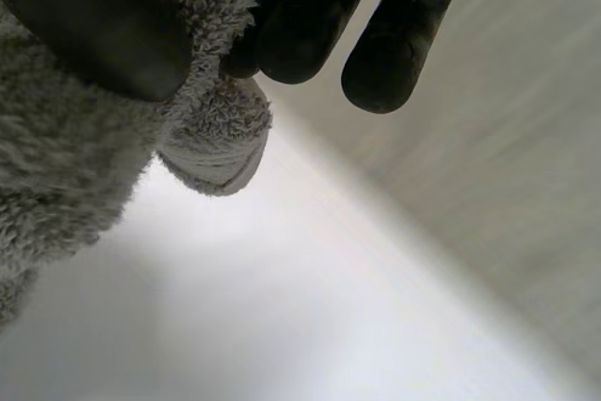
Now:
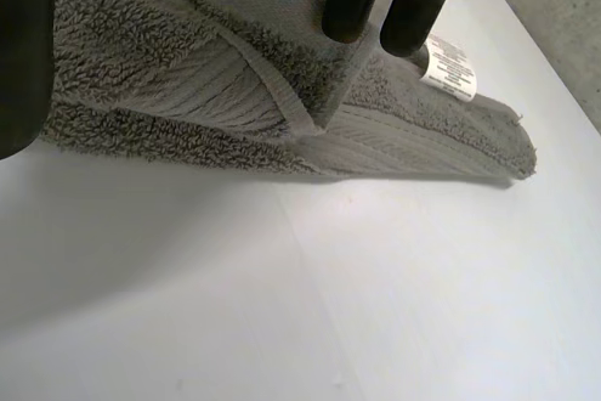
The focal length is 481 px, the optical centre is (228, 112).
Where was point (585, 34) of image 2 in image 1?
[458, 237]
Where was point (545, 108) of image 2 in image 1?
[448, 358]
